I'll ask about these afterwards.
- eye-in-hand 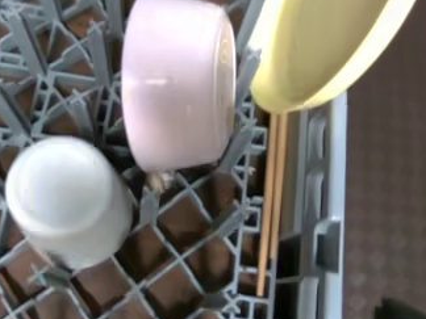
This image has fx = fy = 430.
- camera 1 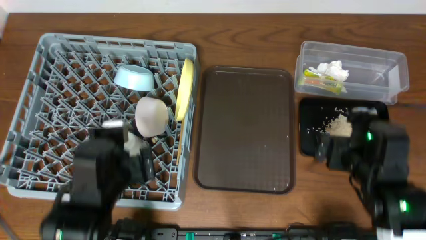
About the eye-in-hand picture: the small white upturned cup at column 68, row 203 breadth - 5.7 cm
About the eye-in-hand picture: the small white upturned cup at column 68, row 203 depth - 22.0 cm
